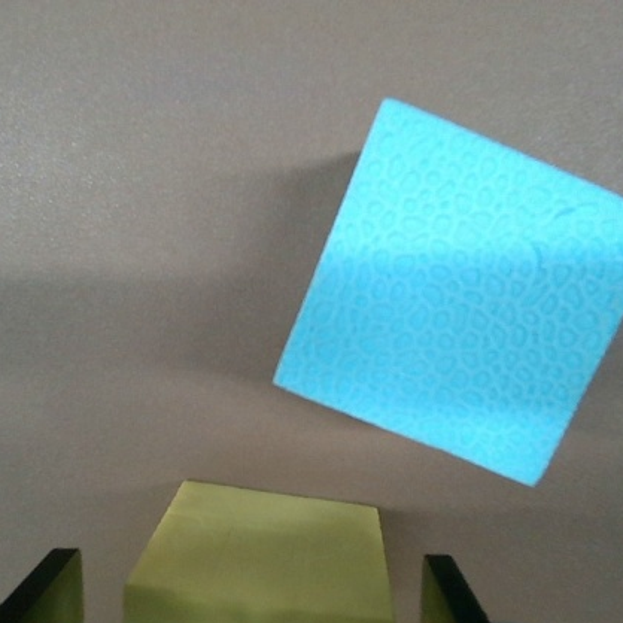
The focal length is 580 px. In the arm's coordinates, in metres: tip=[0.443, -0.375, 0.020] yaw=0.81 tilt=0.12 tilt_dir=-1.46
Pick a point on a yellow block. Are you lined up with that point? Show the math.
Yellow block: pixel (257, 611)
Going straight down, the gripper lands at: (253, 582)
Offset right in the image: about 0.006 m
Offset up in the image: about 0.015 m, after correcting for the viewing angle (in raw pixels, the point is below the landing spot)
Image right, in the arm's axes = (cos(yaw), sin(yaw)) = (cos(0.81), sin(0.81)) = (0.689, 0.724)
Image up, in the arm's axes = (-sin(yaw), cos(yaw)) = (-0.724, 0.689)
Move = offset right * image right + offset up * image up = 0.006 * (0.689, 0.724) + 0.015 * (-0.724, 0.689) = (-0.007, 0.015) m
New position = tip + move = (0.443, -0.375) + (-0.007, 0.015) = (0.436, -0.360) m
Distance to move = sqrt((-0.007)^2 + 0.015^2) = 0.017 m
Lined up (within 0.02 m)? 0.017 < 0.02, so yes
